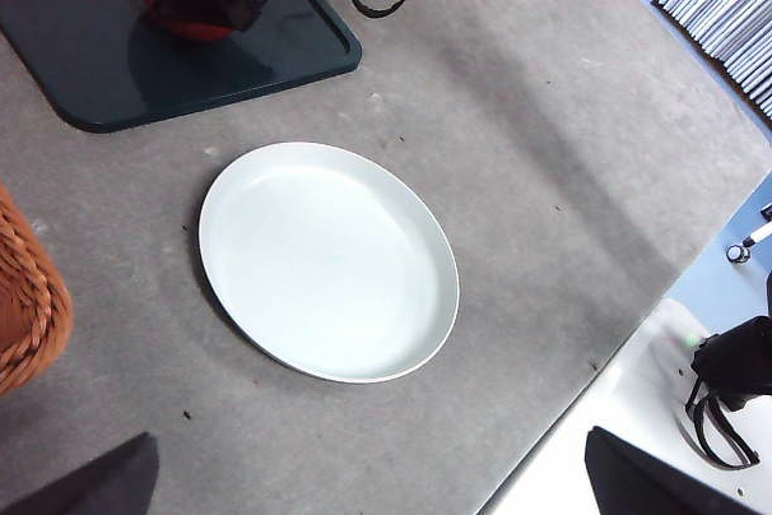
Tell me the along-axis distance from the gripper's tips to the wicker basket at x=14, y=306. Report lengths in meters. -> Approximately 0.139 metres
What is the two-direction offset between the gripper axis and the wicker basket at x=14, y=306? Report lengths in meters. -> Left: 0.162 metres, down: 0.020 metres
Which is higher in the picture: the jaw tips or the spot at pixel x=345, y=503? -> The jaw tips
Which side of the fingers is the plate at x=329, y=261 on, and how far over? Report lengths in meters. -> Left: 0.032 metres
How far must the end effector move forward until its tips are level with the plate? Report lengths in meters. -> Approximately 0.285 metres
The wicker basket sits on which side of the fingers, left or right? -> Left
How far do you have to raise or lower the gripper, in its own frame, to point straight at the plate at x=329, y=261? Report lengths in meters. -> Down: 0.041 metres
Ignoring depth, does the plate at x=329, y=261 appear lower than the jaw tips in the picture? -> No
